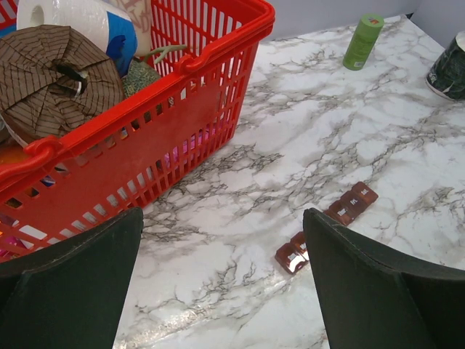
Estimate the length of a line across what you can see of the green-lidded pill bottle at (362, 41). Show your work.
Actual size ≈ 4.7 cm
Edge pixels: (353, 37), (372, 46)
Apparent size = sqrt((372 - 353)^2 + (46 - 37)^2) = 21 px
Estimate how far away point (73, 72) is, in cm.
26.7
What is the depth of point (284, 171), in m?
0.51
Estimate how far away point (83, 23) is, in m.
0.34
